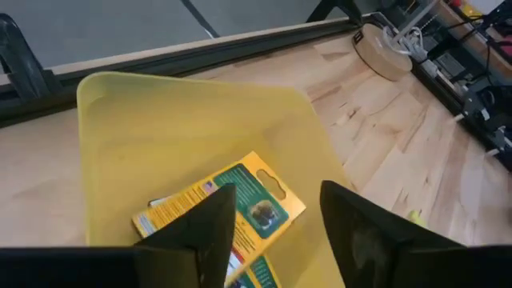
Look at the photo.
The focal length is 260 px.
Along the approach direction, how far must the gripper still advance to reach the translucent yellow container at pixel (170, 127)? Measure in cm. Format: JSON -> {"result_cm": 13.0}
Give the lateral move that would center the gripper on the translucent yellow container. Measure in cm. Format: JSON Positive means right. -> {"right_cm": -9.0}
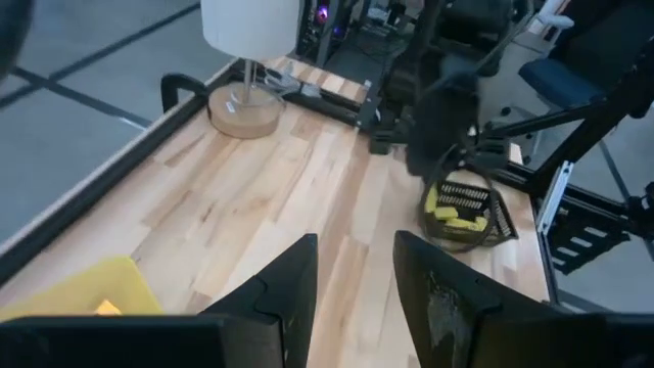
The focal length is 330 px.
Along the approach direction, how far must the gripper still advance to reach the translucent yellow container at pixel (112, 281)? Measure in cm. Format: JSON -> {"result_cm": 21.9}
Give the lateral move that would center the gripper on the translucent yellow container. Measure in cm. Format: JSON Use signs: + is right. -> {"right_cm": -25.9}
